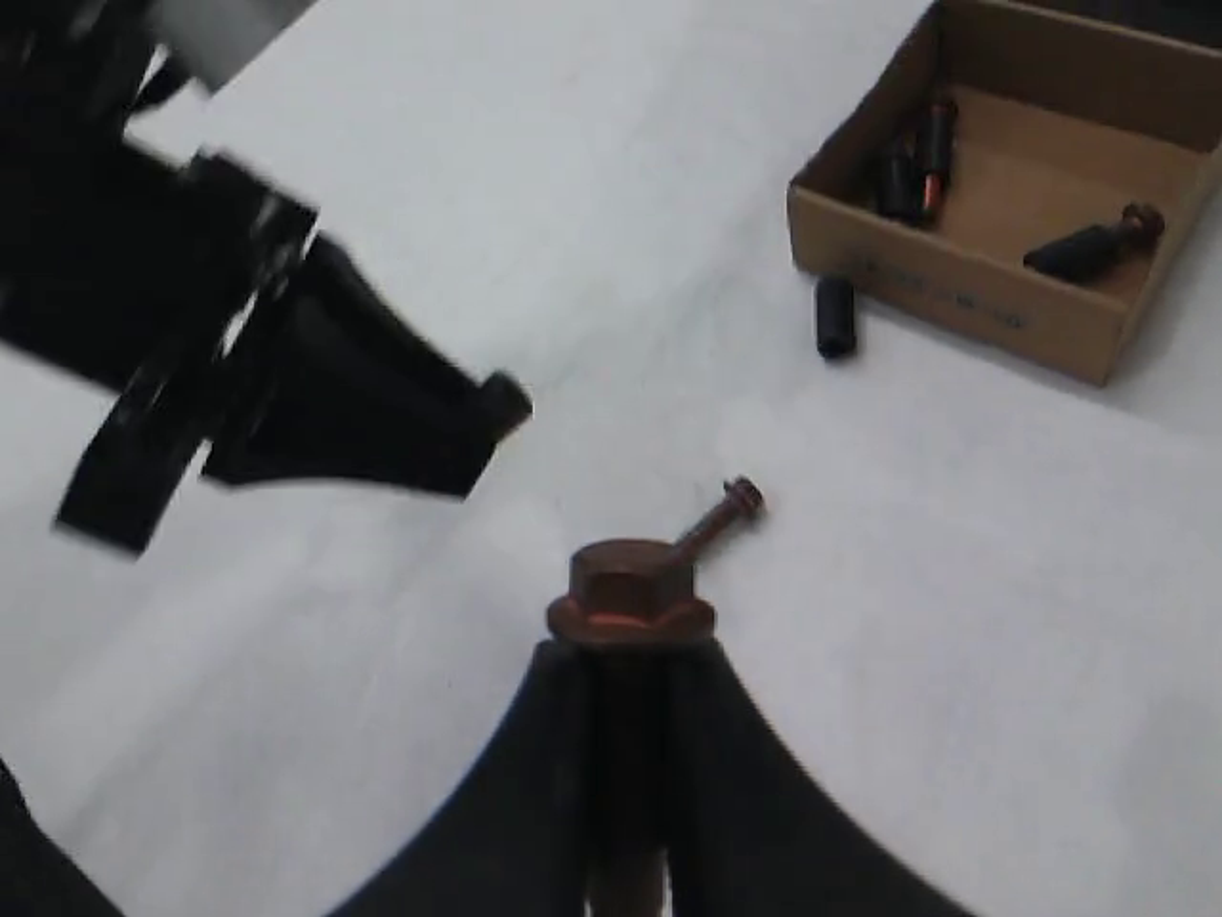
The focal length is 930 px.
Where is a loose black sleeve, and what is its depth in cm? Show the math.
Position in the image: (833, 314)
Edge pixels: (833, 275), (837, 359)
Apparent size = sqrt((837 - 833)**2 + (359 - 275)**2) = 84 px
Actual size ~ 4.0 cm
Distance = focal length * actual size / apparent size = 930 * 4.0 / 84 = 44.3 cm
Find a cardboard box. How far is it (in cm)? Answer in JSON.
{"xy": [955, 306], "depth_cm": 40.8}
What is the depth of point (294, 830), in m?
0.37
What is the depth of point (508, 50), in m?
0.60
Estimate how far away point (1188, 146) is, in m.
0.45
